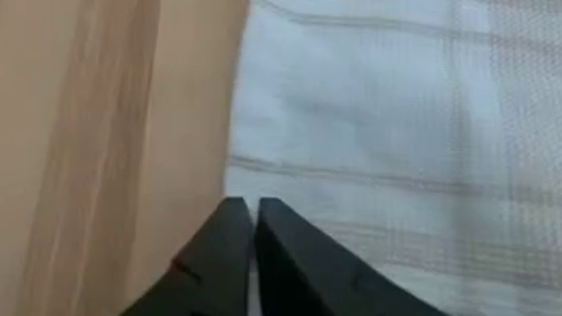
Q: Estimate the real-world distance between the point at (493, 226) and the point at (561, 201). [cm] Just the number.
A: 1.6
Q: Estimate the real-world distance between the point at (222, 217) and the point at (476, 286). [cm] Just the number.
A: 5.6
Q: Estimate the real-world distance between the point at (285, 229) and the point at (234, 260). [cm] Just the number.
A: 1.6
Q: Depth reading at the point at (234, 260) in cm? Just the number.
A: 7.6
